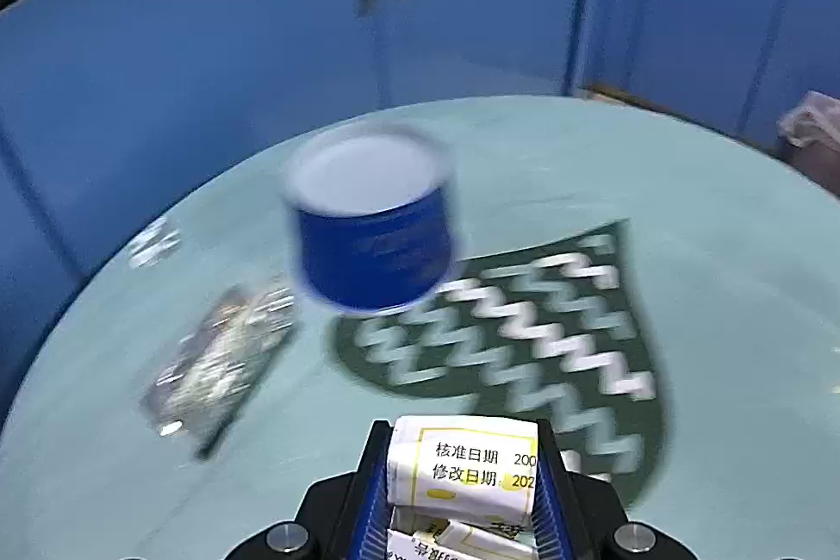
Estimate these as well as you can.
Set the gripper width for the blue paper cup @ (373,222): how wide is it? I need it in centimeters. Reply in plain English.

For the blue paper cup @ (373,222), the width is 6.5 cm.

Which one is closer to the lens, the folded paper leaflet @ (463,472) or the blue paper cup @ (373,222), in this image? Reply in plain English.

Depth-wise, of the folded paper leaflet @ (463,472) and the blue paper cup @ (373,222), the nearer is the folded paper leaflet.

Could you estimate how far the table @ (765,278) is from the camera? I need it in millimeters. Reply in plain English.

The distance between the lens and the table @ (765,278) is 252 mm.

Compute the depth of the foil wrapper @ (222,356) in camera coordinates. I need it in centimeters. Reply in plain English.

Relative to the camera, the foil wrapper @ (222,356) sits at a depth of 18.4 cm.

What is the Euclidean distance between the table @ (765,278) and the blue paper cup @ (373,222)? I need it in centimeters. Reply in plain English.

The estimated distance from the blue paper cup @ (373,222) to the table @ (765,278) is 20.4 cm.

